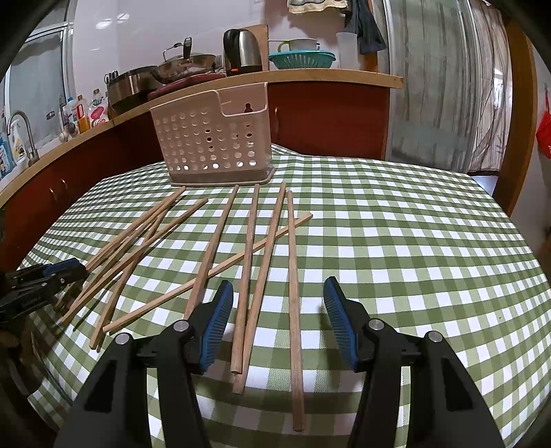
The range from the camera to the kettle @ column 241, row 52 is 55 centimetres.
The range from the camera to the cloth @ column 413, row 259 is 17 centimetres.
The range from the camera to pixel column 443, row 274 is 15 centimetres.
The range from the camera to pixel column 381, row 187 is 27 centimetres.
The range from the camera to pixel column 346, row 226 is 21 centimetres.
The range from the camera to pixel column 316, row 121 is 56 centimetres.
